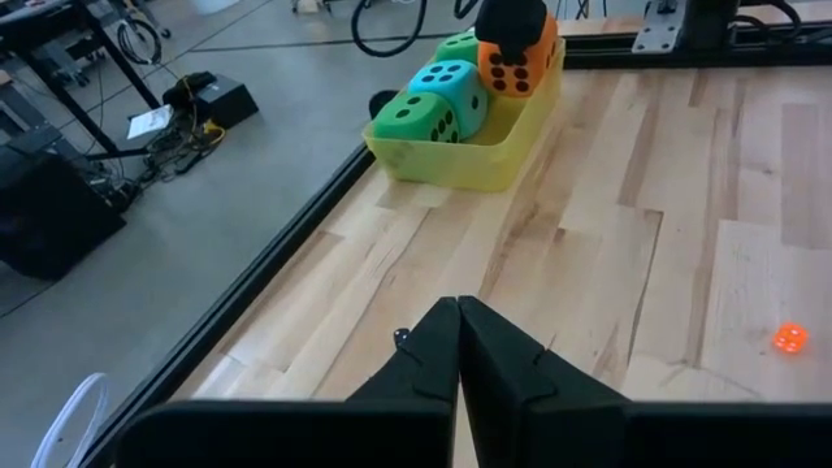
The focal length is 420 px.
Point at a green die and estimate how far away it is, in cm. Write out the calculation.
Pixel: (417, 117)
Edge pixels: (379, 114), (457, 118)
Apparent span = sqrt((457 - 379)^2 + (118 - 114)^2) = 78 px
Actual span ≈ 9.3 cm
Depth = focal length * actual span / apparent span = 420 * 9.3 / 78 = 50.1 cm
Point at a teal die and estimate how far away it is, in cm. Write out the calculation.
Pixel: (446, 78)
Edge pixels: (427, 65), (485, 117)
Apparent span = sqrt((485 - 427)^2 + (117 - 65)^2) = 78 px
Actual span ≈ 10.3 cm
Depth = focal length * actual span / apparent span = 420 * 10.3 / 78 = 55.5 cm
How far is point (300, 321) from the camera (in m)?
0.415
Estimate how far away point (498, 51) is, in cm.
47.6
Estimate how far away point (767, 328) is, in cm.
29.6
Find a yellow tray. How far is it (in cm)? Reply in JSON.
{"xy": [475, 164], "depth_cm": 45.9}
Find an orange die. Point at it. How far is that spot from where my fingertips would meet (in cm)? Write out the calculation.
Where the fingertips would meet: at (458, 311), depth ≈ 11.0 cm
Orange die: at (510, 79), depth ≈ 49.8 cm
Forward = object depth - fingertip depth = 49.8 - 11.0 = 38.8 cm
Right of the fingertips ≈ 9.8 cm
Down from the fingertips ≈ -20.6 cm
Straight-line distance = sqrt(forward^2 + right^2 + down^2) = sqrt(38.8^2 + 9.8^2 + (-20.6)^2) = 45.0 cm
